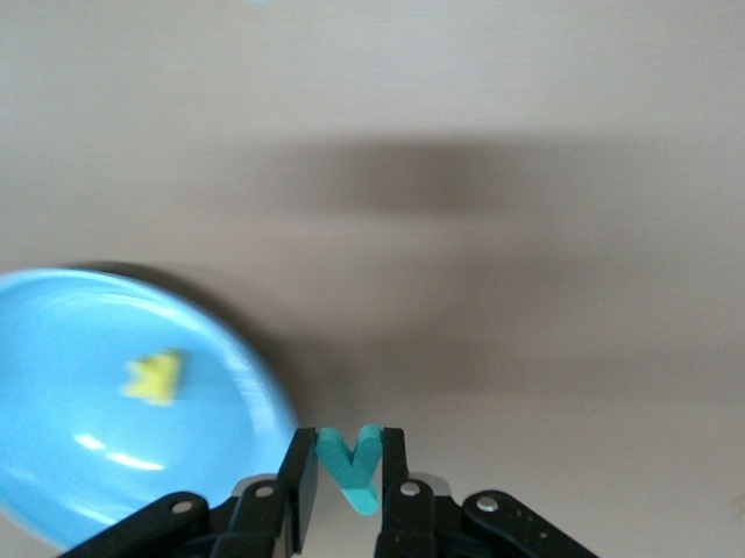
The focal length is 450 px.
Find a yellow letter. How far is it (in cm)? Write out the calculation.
Pixel: (155, 377)
Edge pixels: (129, 369), (178, 380)
Span in pixels = sqrt((178 - 129)^2 + (380 - 369)^2) = 50 px
True span: about 2.7 cm
Depth = focal length * true span / span in pixels = 450 * 2.7 / 50 = 24.3 cm
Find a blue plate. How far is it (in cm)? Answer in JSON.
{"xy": [70, 466], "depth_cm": 27.2}
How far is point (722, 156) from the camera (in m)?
0.18
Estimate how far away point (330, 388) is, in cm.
24.0
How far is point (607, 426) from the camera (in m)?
0.23
